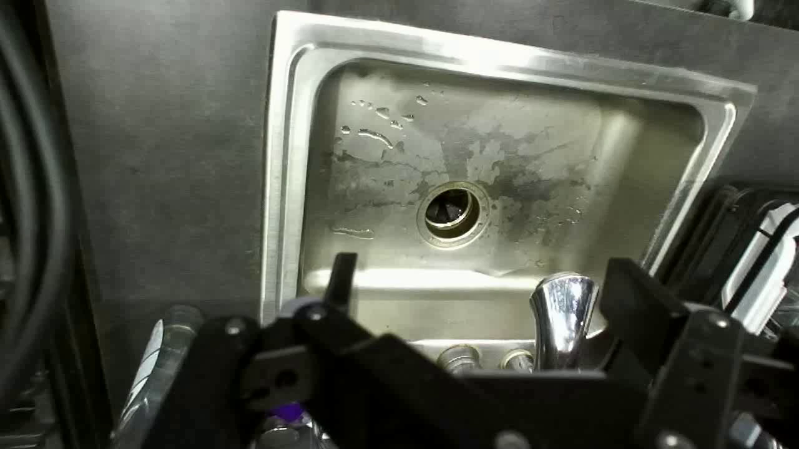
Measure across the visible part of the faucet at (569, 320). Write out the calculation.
Actual span ≈ 4.7 cm
Endpoints: (535, 322), (591, 319)
Span in pixels = √((591 - 535)² + (322 - 319)²) = 56 px
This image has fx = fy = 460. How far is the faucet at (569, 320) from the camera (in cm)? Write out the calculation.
Distance from the camera = focal length × actual span / span in pixels = 460 × 4.7 / 56 = 38.6 cm
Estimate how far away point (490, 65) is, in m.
0.450
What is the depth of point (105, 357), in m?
0.538
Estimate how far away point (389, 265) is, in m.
0.707
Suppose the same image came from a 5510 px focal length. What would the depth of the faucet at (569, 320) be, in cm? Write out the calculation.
Distance from the camera = focal length × actual span / span in pixels = 5510 × 4.7 / 56 = 462.4 cm
